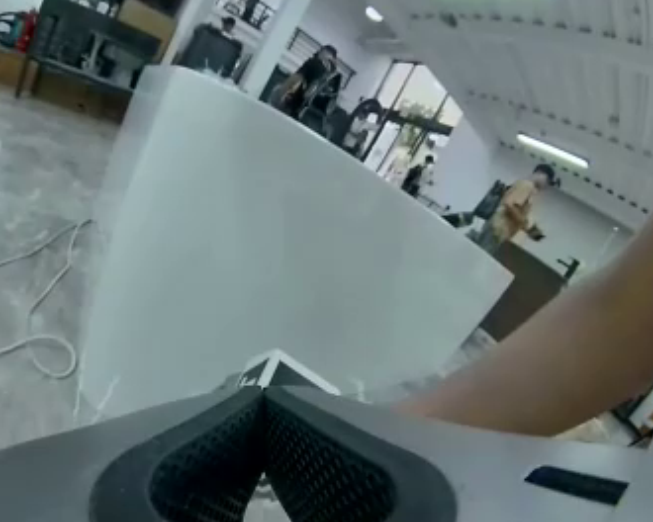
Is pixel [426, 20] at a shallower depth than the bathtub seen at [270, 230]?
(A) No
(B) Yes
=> (A) No
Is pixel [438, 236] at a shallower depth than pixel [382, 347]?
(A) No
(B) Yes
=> (B) Yes
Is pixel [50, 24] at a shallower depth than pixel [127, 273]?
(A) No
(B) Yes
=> (A) No
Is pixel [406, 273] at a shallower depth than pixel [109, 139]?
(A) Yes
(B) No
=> (A) Yes
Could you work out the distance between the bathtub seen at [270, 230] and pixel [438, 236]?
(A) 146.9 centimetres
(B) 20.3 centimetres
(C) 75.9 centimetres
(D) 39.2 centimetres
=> (D) 39.2 centimetres
